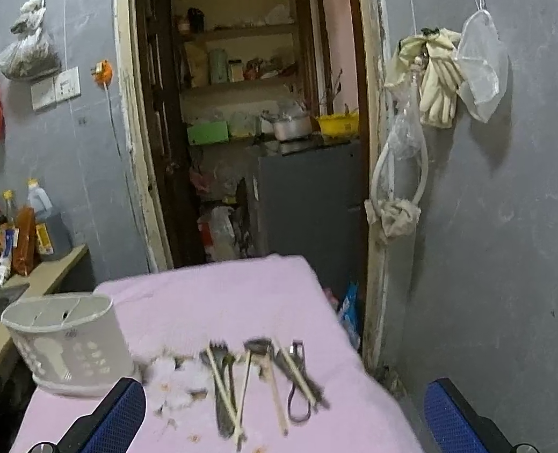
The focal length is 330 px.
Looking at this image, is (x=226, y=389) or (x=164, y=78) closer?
(x=226, y=389)

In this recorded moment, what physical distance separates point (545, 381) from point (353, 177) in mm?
1088

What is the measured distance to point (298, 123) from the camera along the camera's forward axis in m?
1.566

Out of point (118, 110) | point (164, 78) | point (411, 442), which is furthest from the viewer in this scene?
point (164, 78)

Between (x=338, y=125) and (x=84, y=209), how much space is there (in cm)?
107.1

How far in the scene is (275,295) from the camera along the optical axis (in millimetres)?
573

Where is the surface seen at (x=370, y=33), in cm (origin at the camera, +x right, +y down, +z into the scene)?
(27.1, -61.1, 86.6)

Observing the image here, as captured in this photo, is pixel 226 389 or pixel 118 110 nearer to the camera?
pixel 226 389

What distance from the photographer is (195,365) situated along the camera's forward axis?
40.7cm

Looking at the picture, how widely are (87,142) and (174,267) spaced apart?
0.504 meters

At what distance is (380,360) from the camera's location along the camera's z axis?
1231 millimetres

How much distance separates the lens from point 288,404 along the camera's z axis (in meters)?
0.334

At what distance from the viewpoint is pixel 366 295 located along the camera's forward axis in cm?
119.5

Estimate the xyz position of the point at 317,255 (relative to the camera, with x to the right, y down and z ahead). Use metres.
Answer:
(0.172, 0.127, 1.462)

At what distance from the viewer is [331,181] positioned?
1.371 m

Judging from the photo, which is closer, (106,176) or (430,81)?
(430,81)

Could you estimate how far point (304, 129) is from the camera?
157.9 centimetres

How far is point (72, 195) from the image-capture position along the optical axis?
870mm

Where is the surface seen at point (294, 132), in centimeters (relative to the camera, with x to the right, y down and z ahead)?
(7.4, -46.4, 157.3)

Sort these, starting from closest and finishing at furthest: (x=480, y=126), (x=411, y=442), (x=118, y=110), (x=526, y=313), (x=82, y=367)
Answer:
(x=411, y=442), (x=82, y=367), (x=526, y=313), (x=480, y=126), (x=118, y=110)

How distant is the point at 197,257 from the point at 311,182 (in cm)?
83.9

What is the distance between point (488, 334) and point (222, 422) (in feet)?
2.214

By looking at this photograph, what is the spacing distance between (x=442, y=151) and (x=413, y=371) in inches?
31.37
